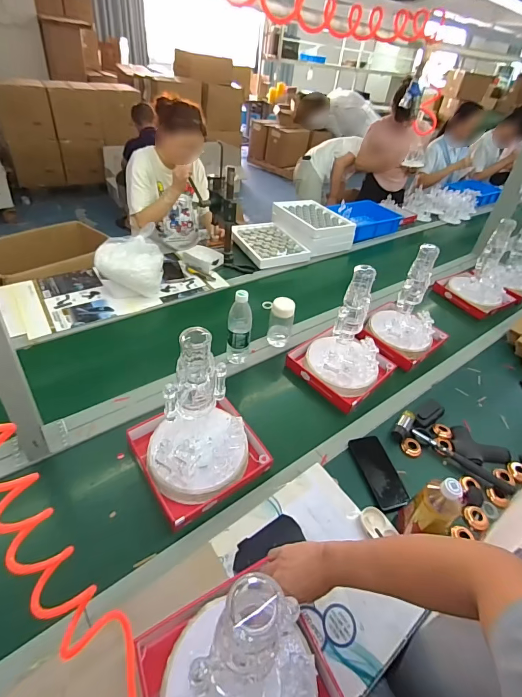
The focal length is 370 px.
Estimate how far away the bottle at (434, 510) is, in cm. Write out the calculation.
Edge pixels: (398, 515), (460, 515)
Actual size ~ 11.2 cm
Apparent size = 460 - 398 = 62 px
Depth = focal length * actual size / apparent size = 370 * 11.2 / 62 = 66.8 cm
